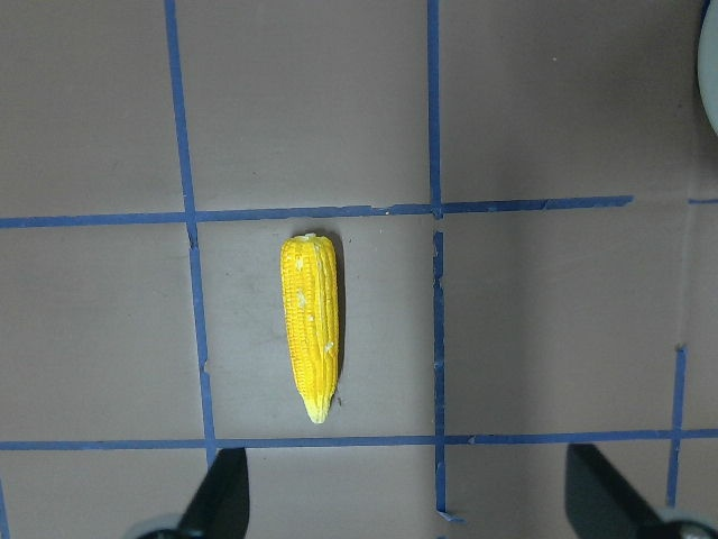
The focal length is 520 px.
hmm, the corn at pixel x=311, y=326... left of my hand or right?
Left.

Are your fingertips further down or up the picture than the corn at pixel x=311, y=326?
Down.

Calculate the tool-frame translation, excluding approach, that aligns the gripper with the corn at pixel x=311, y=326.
Left 6.1 centimetres, down 2.7 centimetres.

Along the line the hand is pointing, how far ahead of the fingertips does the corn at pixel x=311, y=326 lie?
About 31.1 centimetres.

